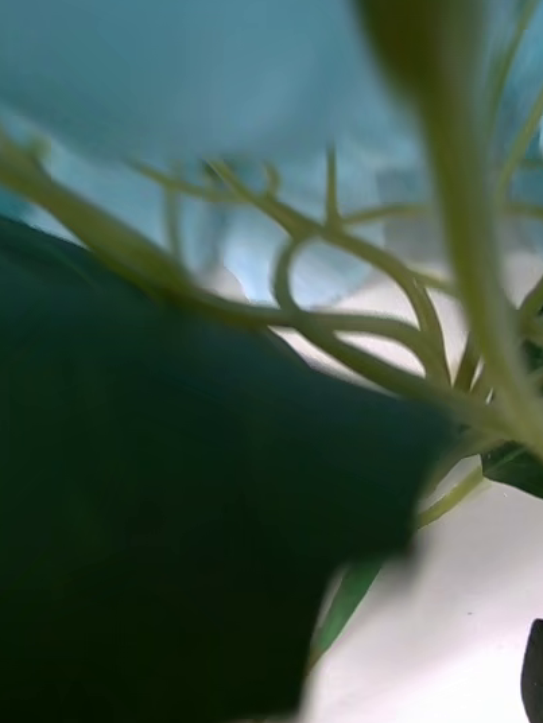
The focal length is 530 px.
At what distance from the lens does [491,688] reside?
152 mm

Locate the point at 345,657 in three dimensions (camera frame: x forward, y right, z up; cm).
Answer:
(15.2, 2.2, -8.7)

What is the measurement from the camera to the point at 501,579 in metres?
0.13

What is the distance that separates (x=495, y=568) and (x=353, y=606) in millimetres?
39

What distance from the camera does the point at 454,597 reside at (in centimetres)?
13.8

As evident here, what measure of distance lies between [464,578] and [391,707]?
58 mm

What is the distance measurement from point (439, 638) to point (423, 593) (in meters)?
0.02

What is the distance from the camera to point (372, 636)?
0.15 m

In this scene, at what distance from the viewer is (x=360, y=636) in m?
0.15

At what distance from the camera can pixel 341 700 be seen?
0.527 feet

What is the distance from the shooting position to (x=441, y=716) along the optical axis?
0.523ft

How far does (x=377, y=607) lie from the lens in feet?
0.47

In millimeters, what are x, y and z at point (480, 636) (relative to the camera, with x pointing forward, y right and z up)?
(143, 58, -77)

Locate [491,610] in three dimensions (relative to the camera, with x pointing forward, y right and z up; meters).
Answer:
(0.139, 0.059, -0.067)

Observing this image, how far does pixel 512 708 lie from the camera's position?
0.15 meters

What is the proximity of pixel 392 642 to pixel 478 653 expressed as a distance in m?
0.03
